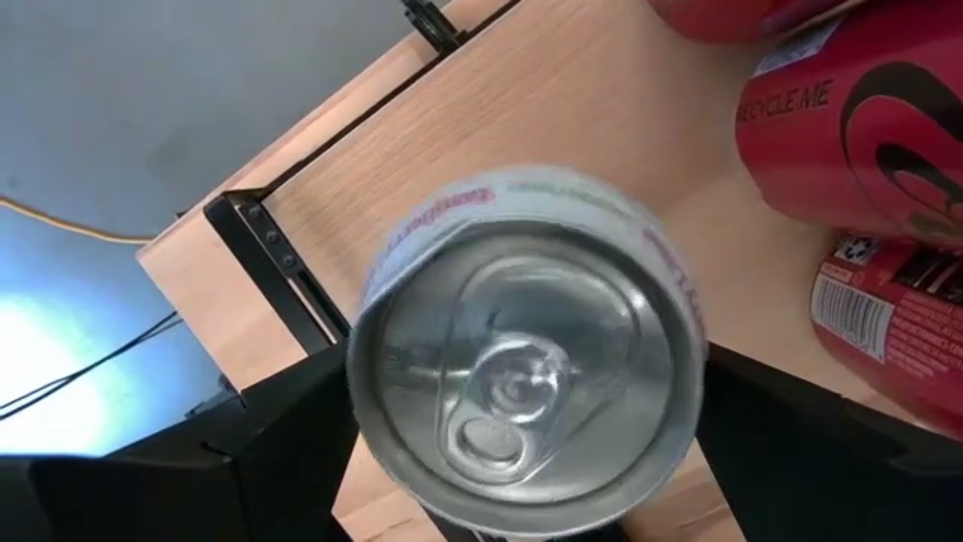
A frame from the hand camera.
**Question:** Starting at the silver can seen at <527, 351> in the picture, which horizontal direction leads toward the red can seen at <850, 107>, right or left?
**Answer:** Right

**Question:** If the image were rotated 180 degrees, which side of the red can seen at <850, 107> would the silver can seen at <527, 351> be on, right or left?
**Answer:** Right

